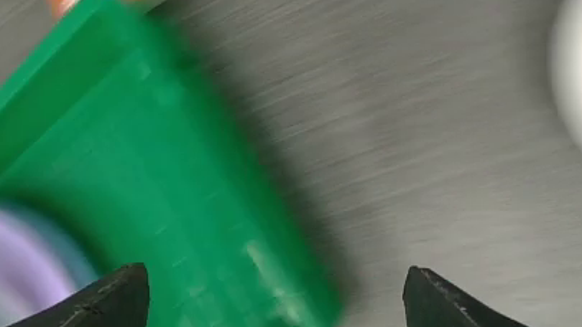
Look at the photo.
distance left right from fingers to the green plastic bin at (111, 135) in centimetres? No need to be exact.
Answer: 12 left
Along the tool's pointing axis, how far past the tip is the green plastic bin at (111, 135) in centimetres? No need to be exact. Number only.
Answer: 21
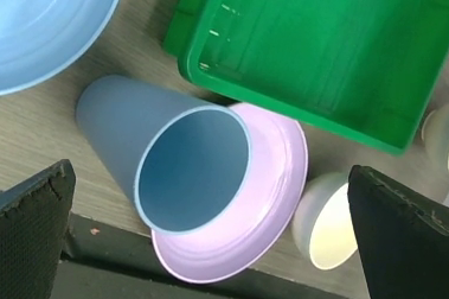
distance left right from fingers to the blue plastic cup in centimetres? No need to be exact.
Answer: 3 left
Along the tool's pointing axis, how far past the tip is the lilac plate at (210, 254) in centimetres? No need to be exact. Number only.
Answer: 12
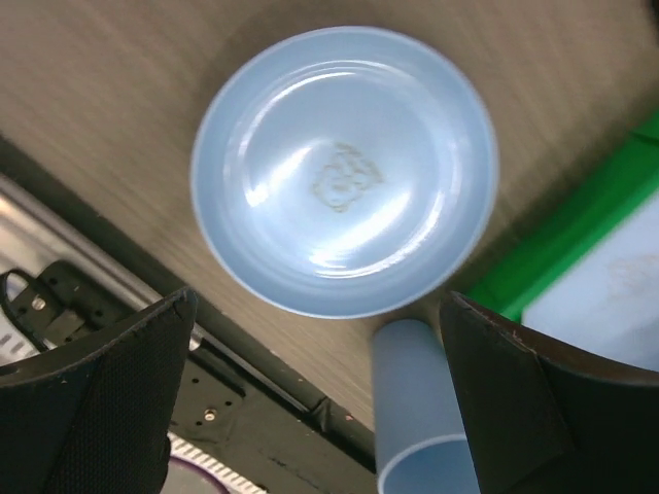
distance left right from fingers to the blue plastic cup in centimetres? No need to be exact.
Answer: 5 right
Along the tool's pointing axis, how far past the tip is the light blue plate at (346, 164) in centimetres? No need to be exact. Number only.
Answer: 15
